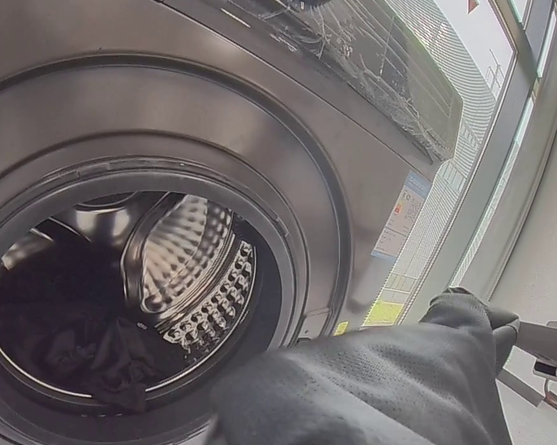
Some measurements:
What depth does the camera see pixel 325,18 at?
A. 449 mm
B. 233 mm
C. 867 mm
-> B
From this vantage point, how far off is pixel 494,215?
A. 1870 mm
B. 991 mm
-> A
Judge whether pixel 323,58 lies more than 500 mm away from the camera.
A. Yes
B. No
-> B
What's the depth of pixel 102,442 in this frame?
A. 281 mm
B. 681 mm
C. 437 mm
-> A
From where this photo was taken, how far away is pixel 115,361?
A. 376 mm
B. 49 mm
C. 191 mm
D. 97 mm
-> A
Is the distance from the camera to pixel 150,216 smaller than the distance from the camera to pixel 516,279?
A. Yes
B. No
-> A
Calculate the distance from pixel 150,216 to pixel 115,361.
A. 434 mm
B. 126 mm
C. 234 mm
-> C
